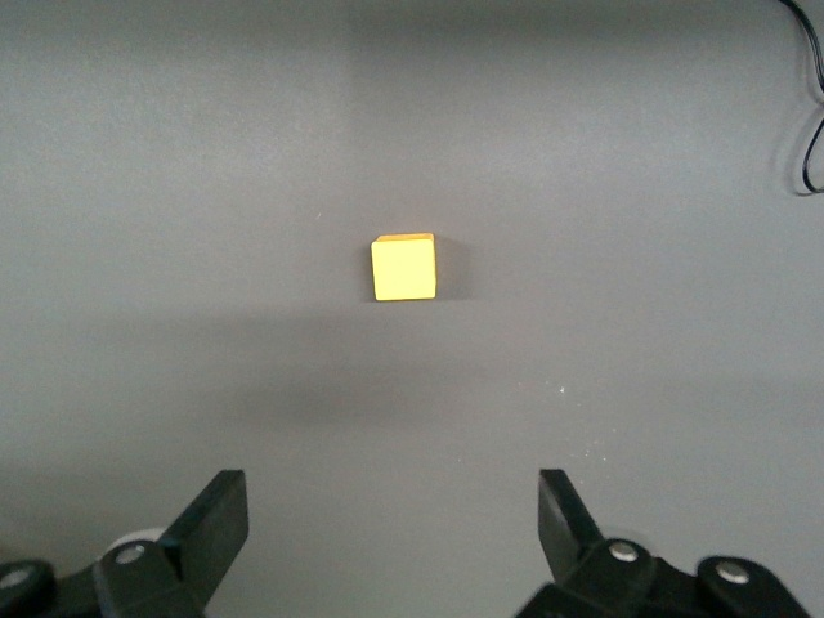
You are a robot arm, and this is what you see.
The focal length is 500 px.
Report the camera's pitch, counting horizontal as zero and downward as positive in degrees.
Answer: 76
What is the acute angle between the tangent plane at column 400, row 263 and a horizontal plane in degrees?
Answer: 4
